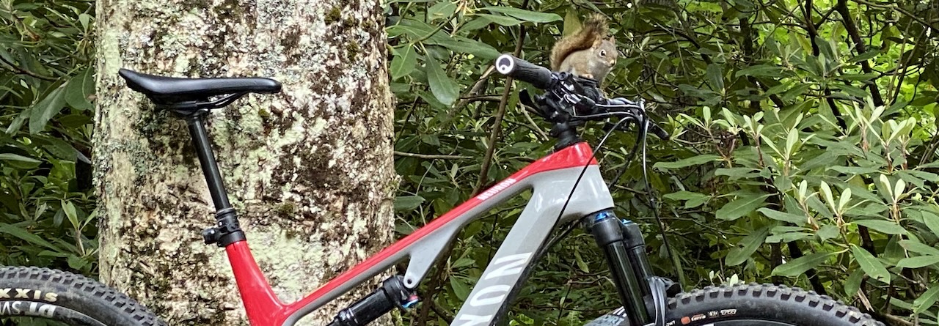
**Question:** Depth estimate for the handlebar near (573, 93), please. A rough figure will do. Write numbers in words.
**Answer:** One hundred eighty-three centimetres.

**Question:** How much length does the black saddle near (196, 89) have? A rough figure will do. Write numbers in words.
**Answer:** Twenty-six centimetres.

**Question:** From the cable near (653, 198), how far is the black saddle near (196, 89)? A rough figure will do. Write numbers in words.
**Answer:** Eighty centimetres.

